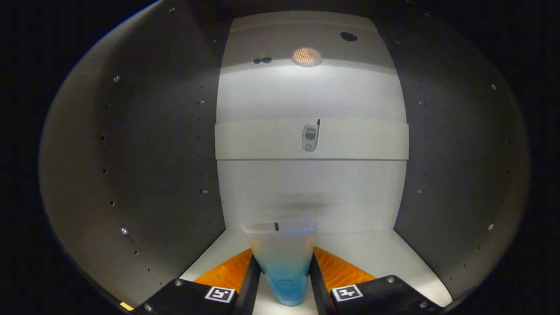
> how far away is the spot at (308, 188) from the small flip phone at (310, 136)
9.4 centimetres
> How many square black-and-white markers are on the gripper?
Two
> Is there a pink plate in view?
No, there is no pink plate in view.
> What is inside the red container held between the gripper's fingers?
The item between the fingers is not red; it is pale at the top and blue at the bottom, and its contents can't be made out.
